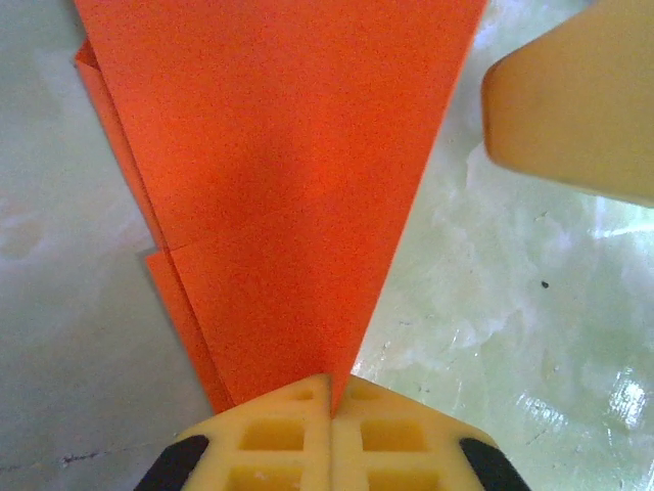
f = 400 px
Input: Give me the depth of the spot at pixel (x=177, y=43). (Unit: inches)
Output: 3.3 inches
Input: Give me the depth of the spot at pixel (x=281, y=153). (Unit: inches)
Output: 3.8 inches
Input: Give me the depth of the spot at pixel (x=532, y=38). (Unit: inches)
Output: 6.1 inches
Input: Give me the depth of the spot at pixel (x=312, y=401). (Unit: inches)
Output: 3.0 inches
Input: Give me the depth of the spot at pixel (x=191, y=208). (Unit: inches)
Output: 3.3 inches
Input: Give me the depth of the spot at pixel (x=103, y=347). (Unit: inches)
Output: 3.0 inches
